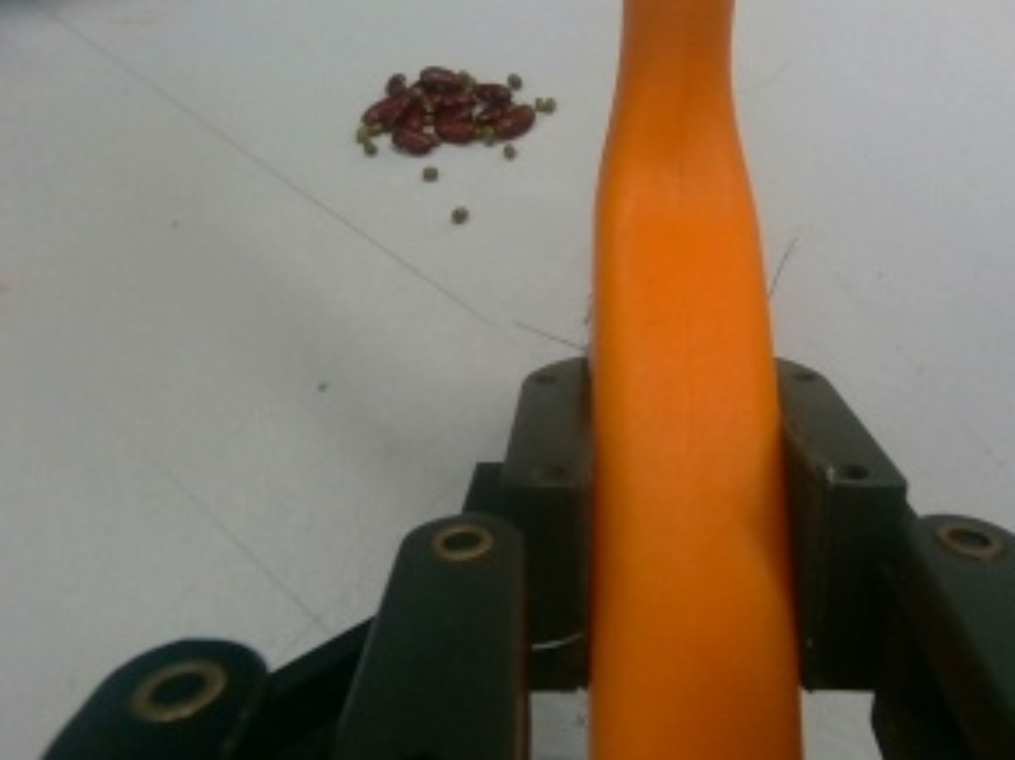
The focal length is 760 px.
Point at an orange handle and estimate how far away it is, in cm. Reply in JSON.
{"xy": [691, 576], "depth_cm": 8.0}
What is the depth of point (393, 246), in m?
0.247
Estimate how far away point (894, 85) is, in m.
0.302
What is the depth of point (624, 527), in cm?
8.3
